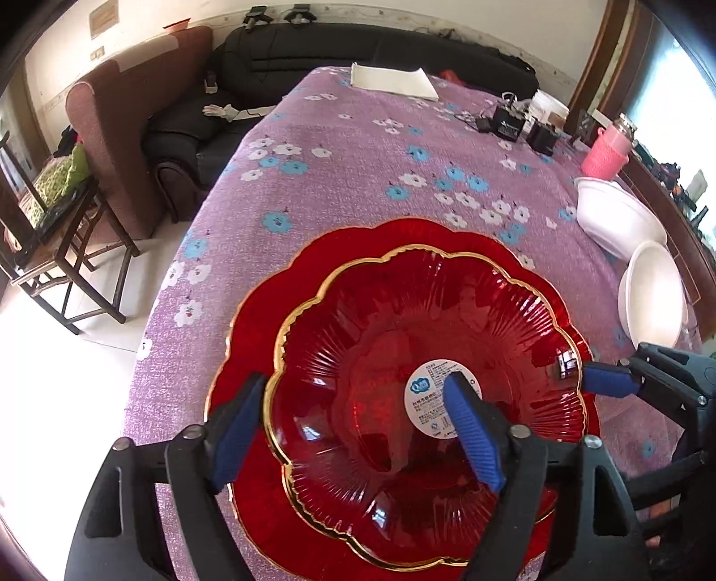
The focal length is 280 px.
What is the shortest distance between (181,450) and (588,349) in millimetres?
205

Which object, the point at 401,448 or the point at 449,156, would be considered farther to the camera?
the point at 449,156

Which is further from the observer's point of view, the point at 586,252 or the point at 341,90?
the point at 341,90

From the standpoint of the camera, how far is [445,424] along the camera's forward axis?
125 millimetres

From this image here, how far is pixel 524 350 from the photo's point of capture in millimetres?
139

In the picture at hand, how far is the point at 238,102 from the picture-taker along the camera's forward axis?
993 mm

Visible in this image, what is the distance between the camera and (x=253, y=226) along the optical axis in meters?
0.186

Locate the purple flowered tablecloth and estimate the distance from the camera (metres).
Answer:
(358,170), 0.246 metres

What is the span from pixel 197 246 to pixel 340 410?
0.154 metres

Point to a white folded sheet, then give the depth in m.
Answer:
(394, 81), 0.438 m

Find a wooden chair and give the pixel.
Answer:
(58, 233)

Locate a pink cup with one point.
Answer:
[604, 152]

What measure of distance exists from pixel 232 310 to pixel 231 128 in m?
1.156

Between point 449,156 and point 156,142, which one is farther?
point 156,142

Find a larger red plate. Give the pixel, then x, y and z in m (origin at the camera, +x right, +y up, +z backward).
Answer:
[273,309], at (-0.037, -0.004, -0.120)

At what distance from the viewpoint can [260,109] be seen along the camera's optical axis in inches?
40.14

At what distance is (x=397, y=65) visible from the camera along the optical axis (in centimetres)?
95.5

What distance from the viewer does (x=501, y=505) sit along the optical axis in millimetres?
43

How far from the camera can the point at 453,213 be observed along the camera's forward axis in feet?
0.765

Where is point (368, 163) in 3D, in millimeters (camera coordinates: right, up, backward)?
(12, 140, -255)

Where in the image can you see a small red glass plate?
(394, 340)

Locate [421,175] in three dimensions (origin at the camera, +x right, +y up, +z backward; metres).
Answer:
(0.067, 0.130, -0.259)

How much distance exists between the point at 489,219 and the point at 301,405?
0.236 metres
